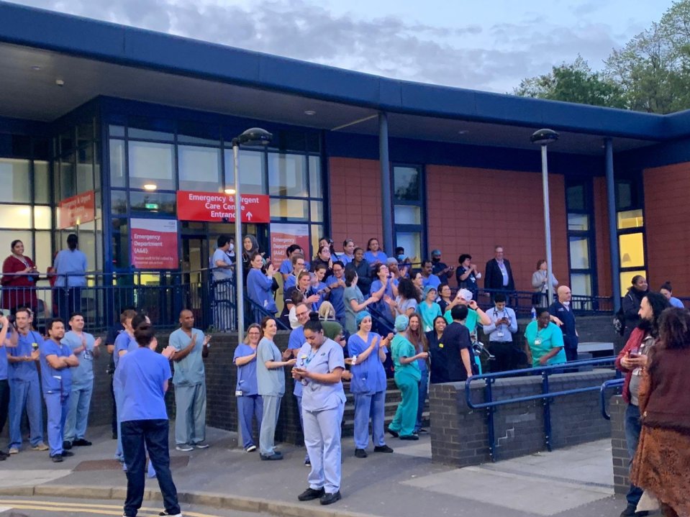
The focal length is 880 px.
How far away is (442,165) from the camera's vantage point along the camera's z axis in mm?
23531

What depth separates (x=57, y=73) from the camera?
54.4ft

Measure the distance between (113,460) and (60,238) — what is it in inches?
347

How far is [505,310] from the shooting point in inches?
622

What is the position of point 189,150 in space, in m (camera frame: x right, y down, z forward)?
(-3.41, -2.37, 19.27)

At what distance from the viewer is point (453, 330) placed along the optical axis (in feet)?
39.4

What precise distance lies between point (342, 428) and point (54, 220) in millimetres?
10180

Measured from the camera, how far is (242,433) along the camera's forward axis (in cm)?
1259

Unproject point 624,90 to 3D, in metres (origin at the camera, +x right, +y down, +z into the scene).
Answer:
(18.07, -10.83, 56.65)

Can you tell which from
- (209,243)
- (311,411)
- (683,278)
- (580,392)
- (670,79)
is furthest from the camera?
(670,79)

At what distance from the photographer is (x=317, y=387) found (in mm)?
9187

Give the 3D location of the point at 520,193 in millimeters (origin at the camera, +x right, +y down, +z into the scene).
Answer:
(4978, -1836, 24874)

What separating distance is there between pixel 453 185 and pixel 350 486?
14.8 m

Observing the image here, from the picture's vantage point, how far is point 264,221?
20.1 meters

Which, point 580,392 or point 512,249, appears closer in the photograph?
point 580,392

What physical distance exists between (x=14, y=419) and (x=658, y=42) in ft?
170

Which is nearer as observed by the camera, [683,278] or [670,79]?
[683,278]

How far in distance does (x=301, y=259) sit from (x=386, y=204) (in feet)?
16.2

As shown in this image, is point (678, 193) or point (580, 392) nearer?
point (580, 392)

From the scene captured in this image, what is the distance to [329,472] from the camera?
906 cm

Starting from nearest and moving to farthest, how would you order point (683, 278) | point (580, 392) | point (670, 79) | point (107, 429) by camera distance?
point (580, 392), point (107, 429), point (683, 278), point (670, 79)

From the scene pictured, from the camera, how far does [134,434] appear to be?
8.59 metres

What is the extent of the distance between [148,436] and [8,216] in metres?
12.2
